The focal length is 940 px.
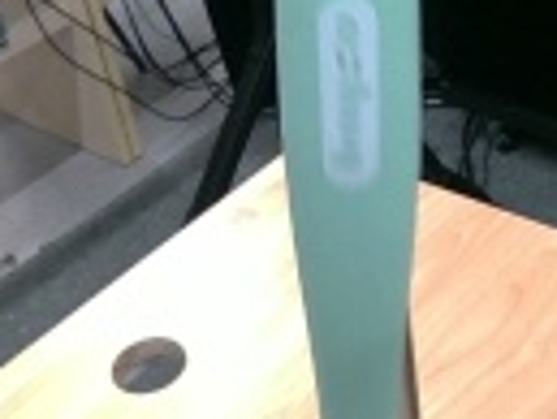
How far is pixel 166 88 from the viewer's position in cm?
221.1

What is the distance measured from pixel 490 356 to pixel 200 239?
24.3 cm

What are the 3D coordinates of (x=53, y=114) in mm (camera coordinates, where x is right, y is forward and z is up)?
(-495, 2080, 206)

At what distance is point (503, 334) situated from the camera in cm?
57.6

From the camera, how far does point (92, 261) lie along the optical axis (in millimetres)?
1740

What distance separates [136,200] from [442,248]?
4.216ft

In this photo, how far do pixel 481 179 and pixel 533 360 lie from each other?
1.297 m

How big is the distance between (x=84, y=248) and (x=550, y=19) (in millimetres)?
932

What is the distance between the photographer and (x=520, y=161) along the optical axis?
184.7 cm

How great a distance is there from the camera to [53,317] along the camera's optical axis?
1628mm

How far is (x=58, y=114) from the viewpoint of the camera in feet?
6.755

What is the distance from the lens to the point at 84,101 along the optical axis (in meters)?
1.979

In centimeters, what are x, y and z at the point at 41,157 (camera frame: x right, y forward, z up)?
(-52.1, 206.3, 11.1)

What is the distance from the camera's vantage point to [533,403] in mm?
530
